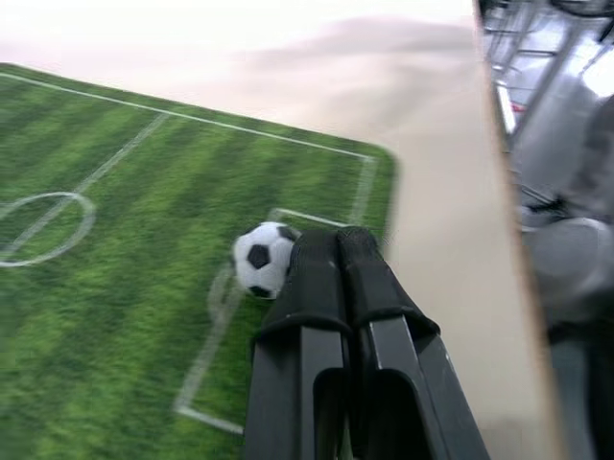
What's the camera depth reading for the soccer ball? 117 millimeters
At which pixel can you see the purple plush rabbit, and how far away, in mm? No purple plush rabbit visible
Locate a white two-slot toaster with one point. Not found
